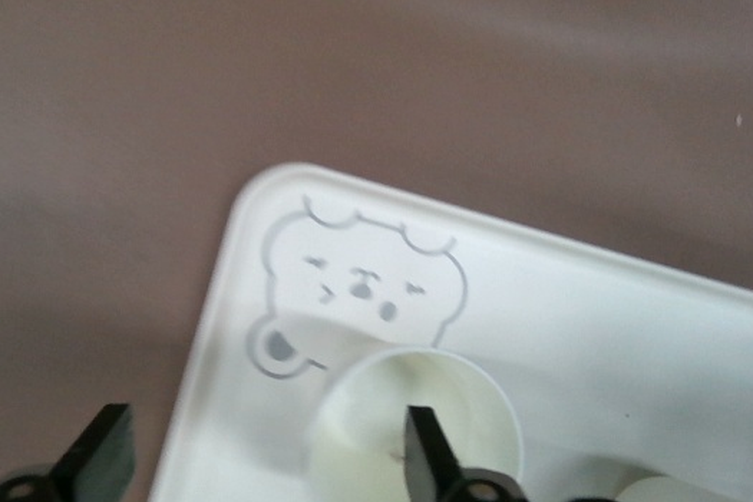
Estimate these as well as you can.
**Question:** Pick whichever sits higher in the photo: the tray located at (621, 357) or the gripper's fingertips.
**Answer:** The tray located at (621, 357).

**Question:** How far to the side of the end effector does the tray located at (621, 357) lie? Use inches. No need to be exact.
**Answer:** 7 inches right.

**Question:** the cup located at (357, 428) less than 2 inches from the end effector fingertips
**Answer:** No.

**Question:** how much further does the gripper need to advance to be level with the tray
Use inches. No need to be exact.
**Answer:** 4 inches.

